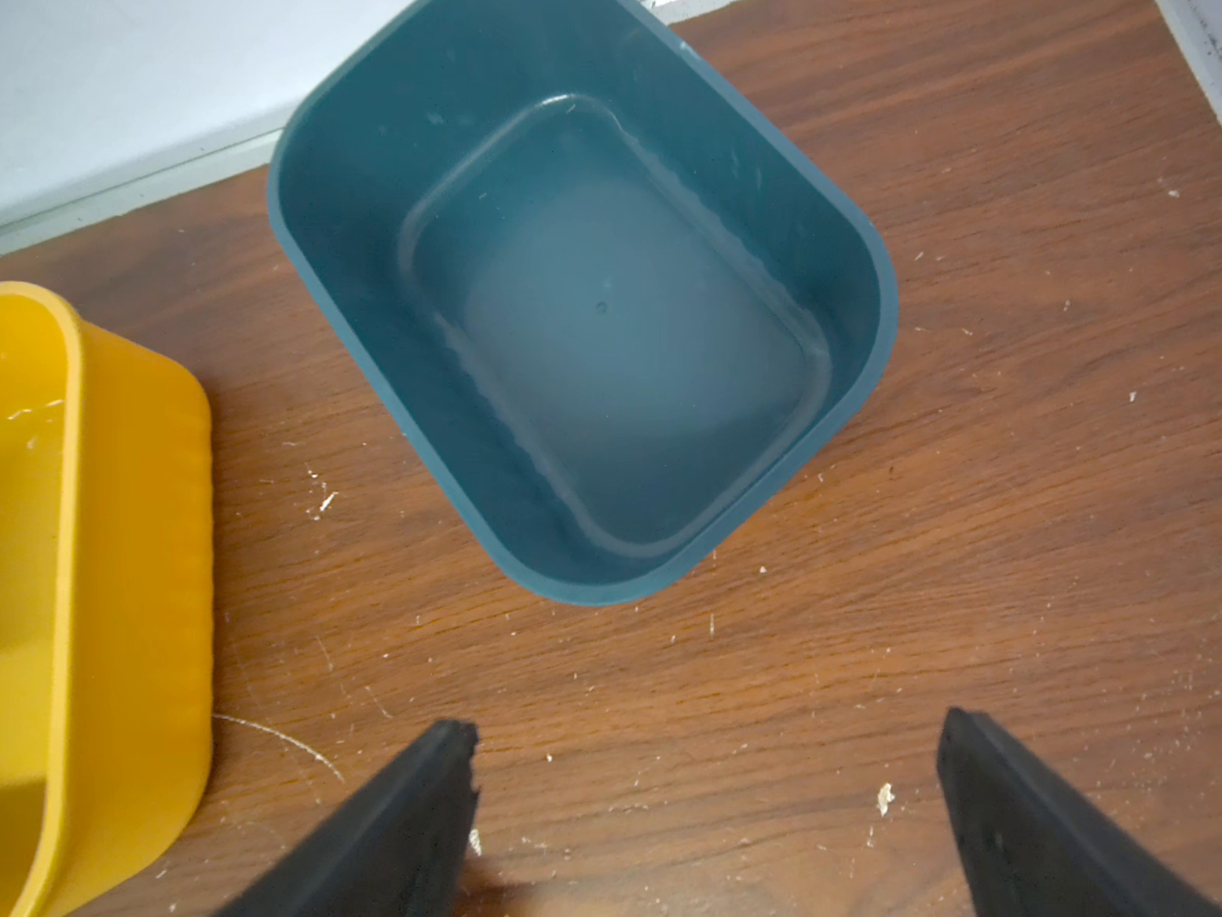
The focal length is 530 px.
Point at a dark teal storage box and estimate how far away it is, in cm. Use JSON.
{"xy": [323, 219], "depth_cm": 23.6}
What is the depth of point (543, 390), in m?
0.250
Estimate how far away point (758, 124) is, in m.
0.187
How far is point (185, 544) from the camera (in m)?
0.235
